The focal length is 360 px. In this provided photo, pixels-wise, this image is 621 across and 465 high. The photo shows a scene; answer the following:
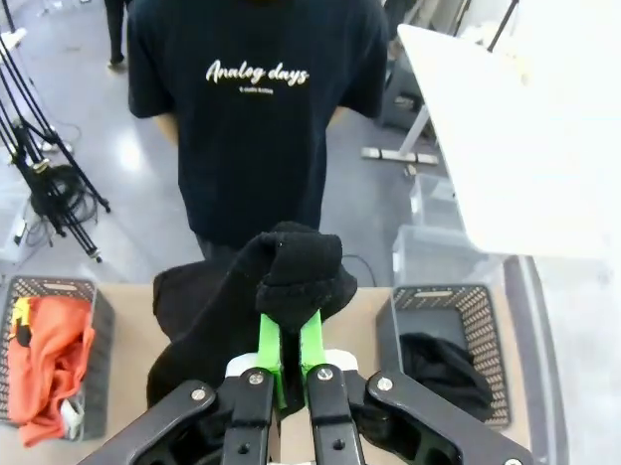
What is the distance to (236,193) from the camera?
0.664 m

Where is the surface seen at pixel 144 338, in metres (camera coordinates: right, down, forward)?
(-0.331, 0.211, 0.652)

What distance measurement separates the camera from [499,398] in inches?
22.90

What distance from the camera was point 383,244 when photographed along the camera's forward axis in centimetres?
188.7

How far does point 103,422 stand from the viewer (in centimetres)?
53.6

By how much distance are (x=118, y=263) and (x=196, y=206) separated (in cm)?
116.5

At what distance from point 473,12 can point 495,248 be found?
2.313 meters

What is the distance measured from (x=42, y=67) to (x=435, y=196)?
3417mm

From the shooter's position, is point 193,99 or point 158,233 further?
point 158,233

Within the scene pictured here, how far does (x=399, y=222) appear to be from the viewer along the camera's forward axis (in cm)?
197.7

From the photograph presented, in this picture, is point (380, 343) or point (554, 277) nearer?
point (380, 343)

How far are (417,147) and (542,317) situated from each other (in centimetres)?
134.6

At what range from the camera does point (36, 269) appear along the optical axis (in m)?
1.526

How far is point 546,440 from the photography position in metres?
1.404

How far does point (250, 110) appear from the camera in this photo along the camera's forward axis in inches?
20.41

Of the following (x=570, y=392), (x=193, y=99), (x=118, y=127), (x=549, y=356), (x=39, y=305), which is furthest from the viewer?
(x=118, y=127)

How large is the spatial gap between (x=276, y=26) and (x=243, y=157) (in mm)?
230

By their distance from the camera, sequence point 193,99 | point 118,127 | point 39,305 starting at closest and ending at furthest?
point 193,99, point 39,305, point 118,127

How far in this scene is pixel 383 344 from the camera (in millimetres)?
677

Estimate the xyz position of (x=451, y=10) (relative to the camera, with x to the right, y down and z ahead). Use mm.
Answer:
(1213, -1926, 2553)

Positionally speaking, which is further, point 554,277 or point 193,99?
point 554,277

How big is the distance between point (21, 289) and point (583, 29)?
2.534m

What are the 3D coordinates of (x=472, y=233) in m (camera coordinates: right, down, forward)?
(0.430, 0.003, 0.900)
